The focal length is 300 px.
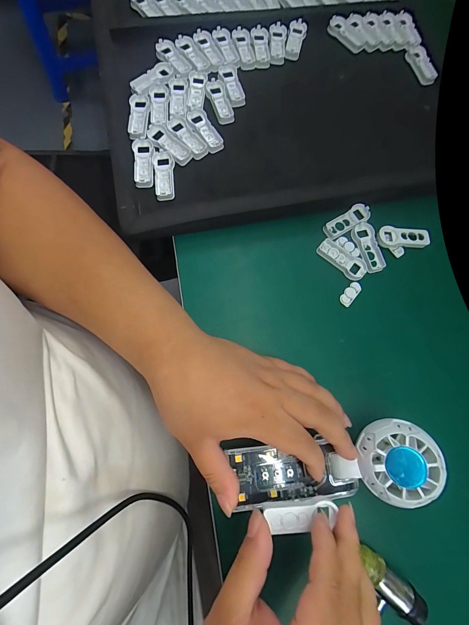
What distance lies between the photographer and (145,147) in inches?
12.83

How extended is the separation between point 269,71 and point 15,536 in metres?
0.504

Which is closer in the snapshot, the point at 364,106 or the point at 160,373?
the point at 160,373

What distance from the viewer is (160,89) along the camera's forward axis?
34.5 cm

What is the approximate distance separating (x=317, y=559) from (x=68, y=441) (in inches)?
7.47

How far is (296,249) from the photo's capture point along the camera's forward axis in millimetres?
323

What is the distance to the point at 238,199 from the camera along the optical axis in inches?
11.94

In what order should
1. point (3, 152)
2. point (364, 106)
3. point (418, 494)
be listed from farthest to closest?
point (364, 106) > point (3, 152) > point (418, 494)

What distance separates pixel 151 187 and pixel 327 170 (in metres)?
0.188

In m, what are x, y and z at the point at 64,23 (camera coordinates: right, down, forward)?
(-0.675, -1.146, 1.184)

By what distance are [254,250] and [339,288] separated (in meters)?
0.101

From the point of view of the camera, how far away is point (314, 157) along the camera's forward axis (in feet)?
1.064

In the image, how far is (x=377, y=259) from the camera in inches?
12.87

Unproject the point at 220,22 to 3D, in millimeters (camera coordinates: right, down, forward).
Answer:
(-17, -355, 365)

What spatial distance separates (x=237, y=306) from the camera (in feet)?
1.069

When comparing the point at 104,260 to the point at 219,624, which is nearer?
the point at 219,624

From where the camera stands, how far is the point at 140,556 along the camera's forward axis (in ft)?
0.878

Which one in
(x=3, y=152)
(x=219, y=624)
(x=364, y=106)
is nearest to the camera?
(x=219, y=624)

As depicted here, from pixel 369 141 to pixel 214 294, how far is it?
24.3 centimetres

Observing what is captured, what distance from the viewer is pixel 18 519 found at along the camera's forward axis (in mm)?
183

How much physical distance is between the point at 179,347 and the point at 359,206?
25.5 cm

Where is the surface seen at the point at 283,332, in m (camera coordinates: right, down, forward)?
(0.054, 0.022, 0.329)

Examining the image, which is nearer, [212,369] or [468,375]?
[212,369]
